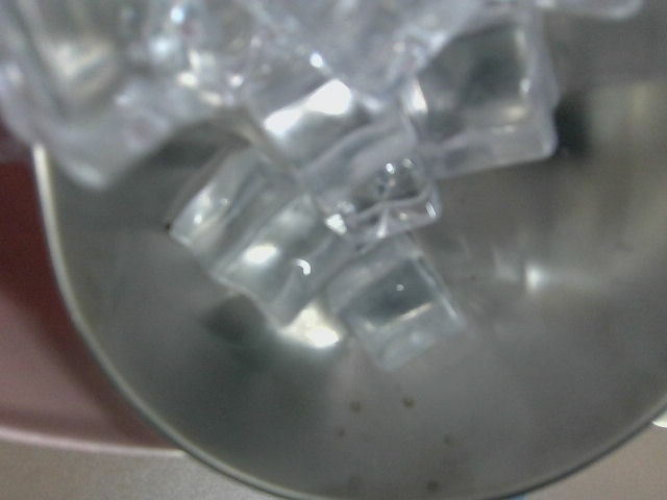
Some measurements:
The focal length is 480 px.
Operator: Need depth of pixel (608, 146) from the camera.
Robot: 106 millimeters.
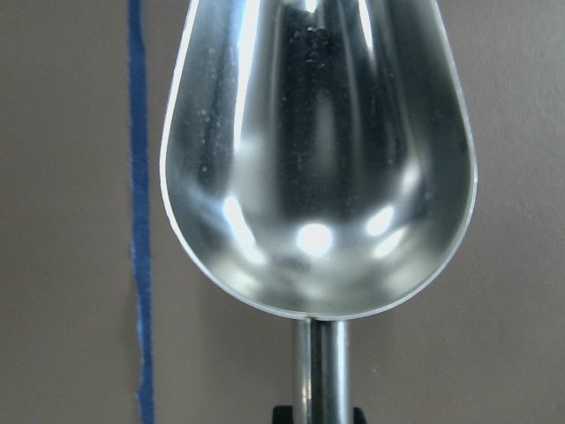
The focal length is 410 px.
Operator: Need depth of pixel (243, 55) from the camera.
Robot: 162 millimeters.
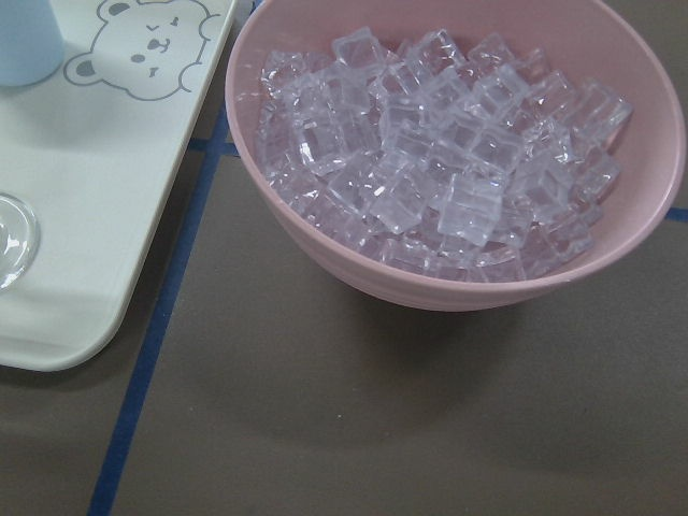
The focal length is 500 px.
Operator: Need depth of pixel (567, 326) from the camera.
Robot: 276 millimeters.
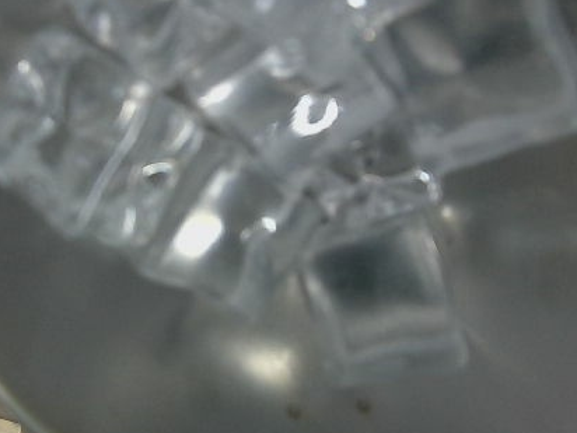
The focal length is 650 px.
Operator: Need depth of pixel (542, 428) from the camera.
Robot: 158 millimeters.
